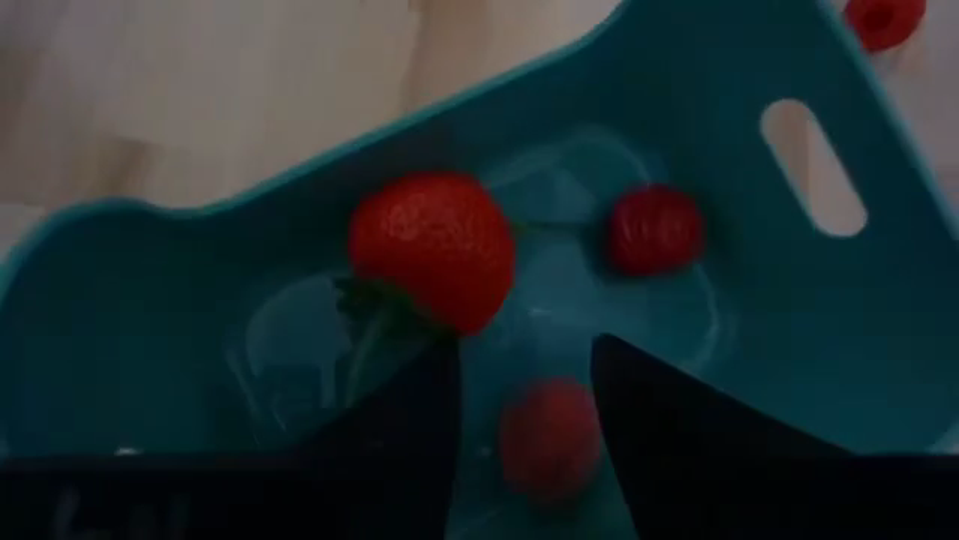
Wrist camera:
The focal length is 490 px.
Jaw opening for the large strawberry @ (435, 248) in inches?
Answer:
Roughly 1.6 inches.
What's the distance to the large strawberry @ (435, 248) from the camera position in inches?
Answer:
About 4.2 inches.
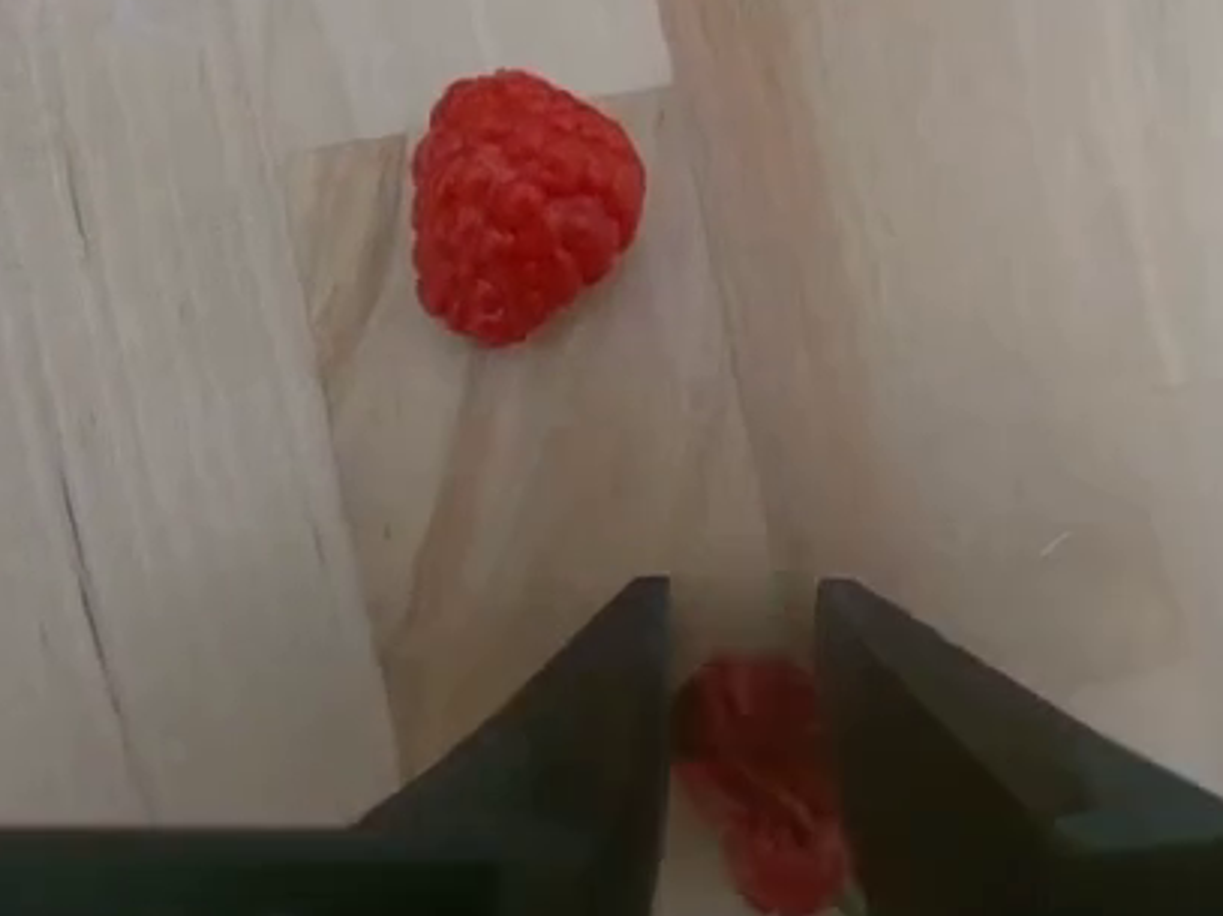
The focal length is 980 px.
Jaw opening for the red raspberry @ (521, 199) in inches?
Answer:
Roughly 0.8 inches.
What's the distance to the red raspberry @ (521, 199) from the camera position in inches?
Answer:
About 3.5 inches.
